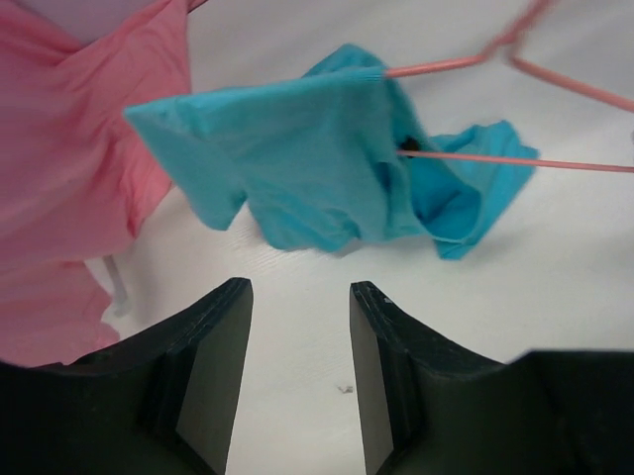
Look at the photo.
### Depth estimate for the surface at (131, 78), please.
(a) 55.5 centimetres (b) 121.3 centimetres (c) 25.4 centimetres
a

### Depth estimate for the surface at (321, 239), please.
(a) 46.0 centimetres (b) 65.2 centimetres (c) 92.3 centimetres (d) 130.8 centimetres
a

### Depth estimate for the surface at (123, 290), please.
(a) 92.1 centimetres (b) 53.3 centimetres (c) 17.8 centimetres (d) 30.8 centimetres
b

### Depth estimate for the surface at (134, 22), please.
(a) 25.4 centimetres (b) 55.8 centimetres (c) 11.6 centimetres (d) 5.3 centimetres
b

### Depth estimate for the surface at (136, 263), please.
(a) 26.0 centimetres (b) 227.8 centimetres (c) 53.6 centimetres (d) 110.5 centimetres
c

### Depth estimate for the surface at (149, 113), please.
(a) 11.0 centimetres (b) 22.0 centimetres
b

